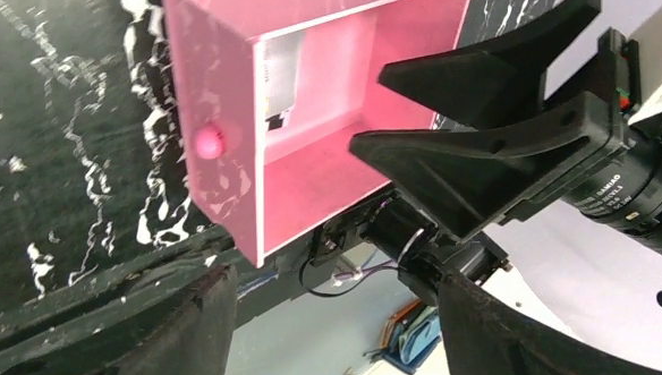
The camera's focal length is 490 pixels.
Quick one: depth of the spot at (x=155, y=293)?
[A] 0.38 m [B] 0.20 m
[A] 0.38 m
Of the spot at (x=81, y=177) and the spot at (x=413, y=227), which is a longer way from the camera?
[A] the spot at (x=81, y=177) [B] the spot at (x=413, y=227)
[B] the spot at (x=413, y=227)
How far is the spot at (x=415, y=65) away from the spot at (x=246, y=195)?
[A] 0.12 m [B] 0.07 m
[A] 0.12 m
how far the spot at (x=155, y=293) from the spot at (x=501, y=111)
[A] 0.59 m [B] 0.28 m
[B] 0.28 m
